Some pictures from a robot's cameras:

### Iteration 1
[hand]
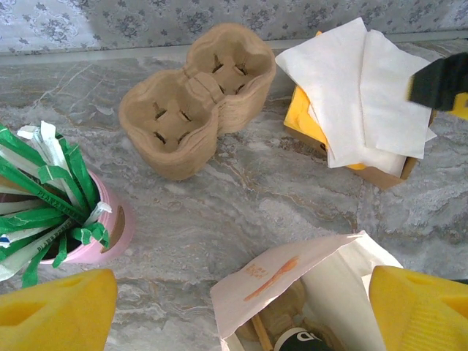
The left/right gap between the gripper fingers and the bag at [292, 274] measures 1.4in right.

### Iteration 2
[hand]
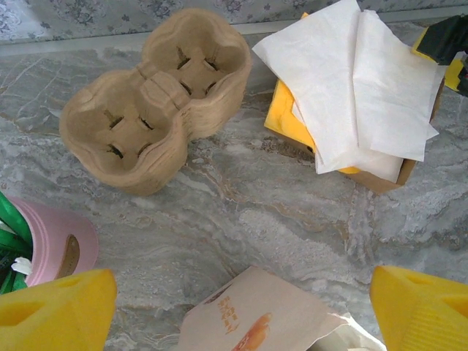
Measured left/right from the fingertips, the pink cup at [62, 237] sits 6.9in left.

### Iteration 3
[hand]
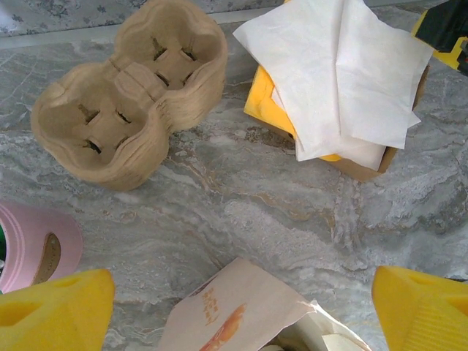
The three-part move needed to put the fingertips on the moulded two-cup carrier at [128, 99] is 4.5in left, 0.7in up and 8.8in forward.
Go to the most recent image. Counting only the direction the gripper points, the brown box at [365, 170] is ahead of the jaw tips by 11.8in.

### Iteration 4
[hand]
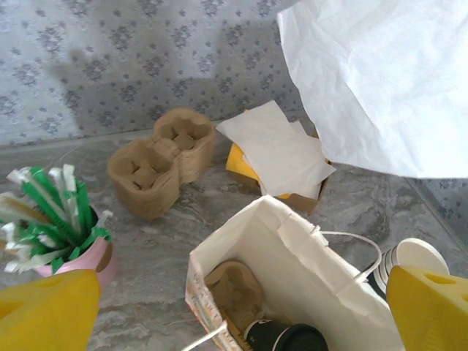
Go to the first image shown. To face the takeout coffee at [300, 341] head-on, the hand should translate 2.9in right and 10.4in down.
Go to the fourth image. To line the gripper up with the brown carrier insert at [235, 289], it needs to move 0.4in left.
